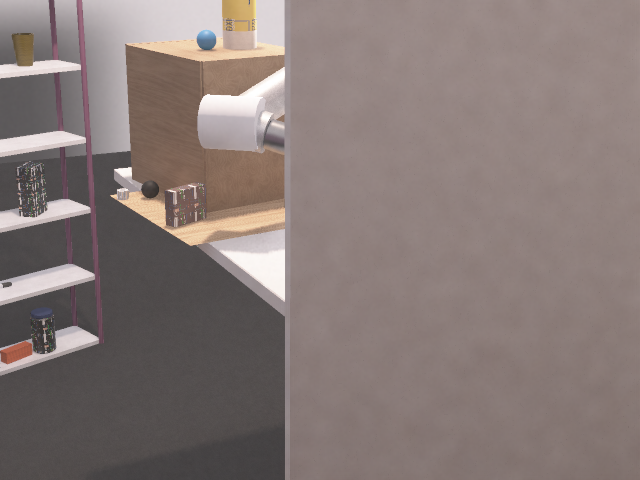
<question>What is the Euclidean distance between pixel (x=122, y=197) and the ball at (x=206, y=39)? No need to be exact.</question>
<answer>0.4 m</answer>
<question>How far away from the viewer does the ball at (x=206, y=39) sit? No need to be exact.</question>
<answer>2.1 m</answer>
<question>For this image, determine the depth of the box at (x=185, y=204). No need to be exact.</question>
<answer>2.0 m</answer>
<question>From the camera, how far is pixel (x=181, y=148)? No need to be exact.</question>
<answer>2.1 m</answer>
